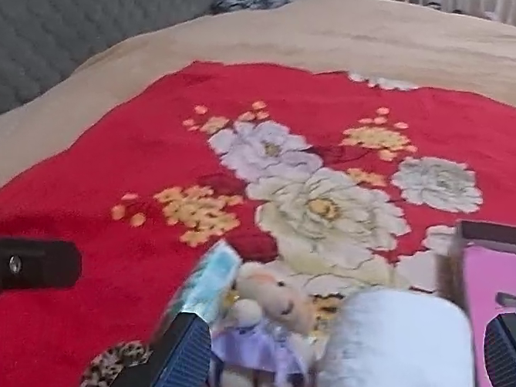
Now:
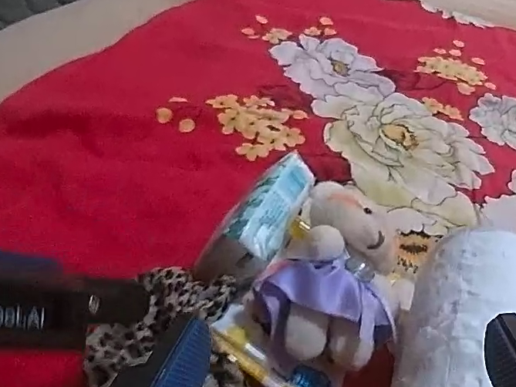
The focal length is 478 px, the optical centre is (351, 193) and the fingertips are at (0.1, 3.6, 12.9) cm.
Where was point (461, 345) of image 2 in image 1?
[346, 384]
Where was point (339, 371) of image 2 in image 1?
out of view
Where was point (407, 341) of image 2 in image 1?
[314, 385]
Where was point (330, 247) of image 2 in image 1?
[250, 316]
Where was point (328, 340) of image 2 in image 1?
out of view
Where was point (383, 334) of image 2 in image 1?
[298, 380]
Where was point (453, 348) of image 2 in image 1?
out of view
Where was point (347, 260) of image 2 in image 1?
[266, 325]
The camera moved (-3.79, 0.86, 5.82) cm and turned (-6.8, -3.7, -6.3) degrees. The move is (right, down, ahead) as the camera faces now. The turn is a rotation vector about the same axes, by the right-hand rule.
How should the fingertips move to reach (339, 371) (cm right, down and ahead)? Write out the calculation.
Match in image 1: out of view, so can't triangulate
Depth: about 21.9 cm
Right of the camera: about -0.6 cm
Down from the camera: about 8.6 cm
Offset = (right, down, depth) - fingertips = (-0.6, 8.6, 21.9) - (0.1, 3.6, 12.9) = (-0.7, 5.0, 9.0) cm
Between the fingers? no
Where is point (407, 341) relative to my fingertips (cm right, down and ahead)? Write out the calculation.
Match in image 1: (314, 385)
Lens distortion: too large to triangulate
Depth: about 19.8 cm
Right of the camera: about 2.4 cm
Down from the camera: about 6.4 cm
Offset = (right, down, depth) - fingertips = (2.4, 6.4, 19.8) - (0.1, 3.6, 12.9) = (2.3, 2.8, 6.9) cm
Between the fingers? no
